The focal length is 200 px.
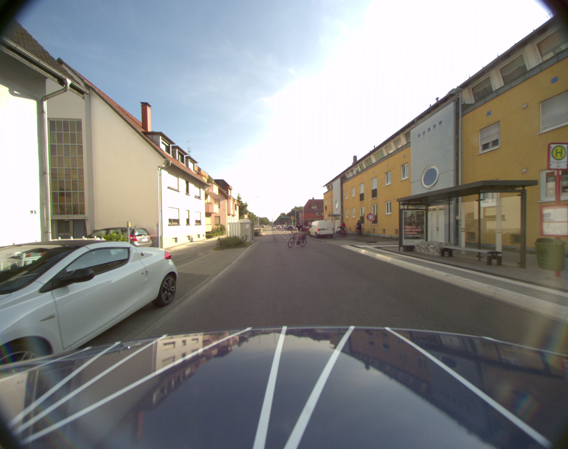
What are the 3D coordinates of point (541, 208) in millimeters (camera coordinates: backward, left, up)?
(-8111, -10428, 728)

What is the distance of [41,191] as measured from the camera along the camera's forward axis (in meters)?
6.67

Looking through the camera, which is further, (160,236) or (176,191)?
(176,191)

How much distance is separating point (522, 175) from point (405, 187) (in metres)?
7.76

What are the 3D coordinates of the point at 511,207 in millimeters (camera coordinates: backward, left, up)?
(-9153, -10367, 892)

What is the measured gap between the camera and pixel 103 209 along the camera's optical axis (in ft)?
43.2

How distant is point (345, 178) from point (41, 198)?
30.9m

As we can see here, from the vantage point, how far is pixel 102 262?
2.85 m

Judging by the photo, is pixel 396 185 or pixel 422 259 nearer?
pixel 422 259

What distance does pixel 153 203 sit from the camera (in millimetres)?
13208

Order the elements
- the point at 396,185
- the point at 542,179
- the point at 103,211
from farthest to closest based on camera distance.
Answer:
the point at 396,185
the point at 103,211
the point at 542,179

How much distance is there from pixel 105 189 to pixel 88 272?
14.1m

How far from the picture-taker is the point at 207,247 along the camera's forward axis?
1536 cm

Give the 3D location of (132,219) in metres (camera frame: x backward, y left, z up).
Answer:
(-13.20, 10.10, 0.50)

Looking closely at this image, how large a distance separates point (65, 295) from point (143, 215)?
13.3 metres

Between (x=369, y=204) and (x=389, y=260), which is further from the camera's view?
(x=369, y=204)

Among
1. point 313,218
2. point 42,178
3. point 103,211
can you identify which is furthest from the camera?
point 313,218

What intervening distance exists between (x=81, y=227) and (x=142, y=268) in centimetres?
1462

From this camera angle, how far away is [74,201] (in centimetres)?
1424

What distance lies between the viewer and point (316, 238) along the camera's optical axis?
22823 millimetres

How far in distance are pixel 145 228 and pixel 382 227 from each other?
20.1 m

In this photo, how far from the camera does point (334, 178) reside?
111ft

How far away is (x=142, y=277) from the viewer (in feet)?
10.8
